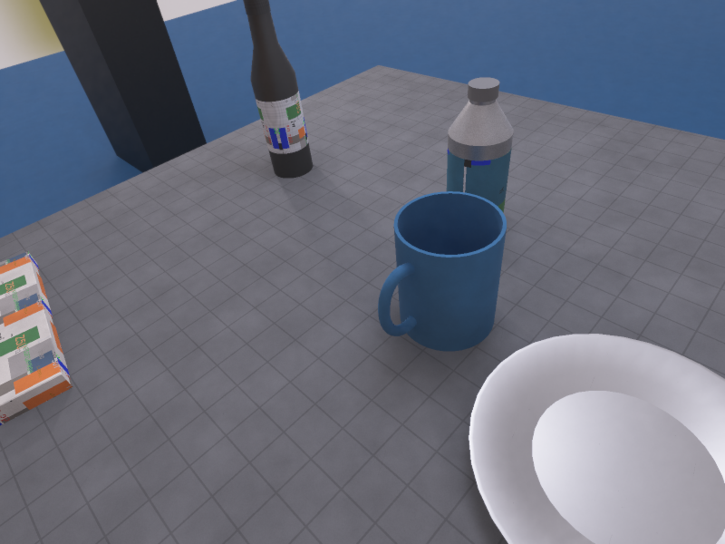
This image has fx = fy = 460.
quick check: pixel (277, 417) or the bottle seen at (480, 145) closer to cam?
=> pixel (277, 417)
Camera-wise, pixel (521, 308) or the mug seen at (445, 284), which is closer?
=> mug seen at (445, 284)
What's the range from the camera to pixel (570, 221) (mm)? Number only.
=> 540
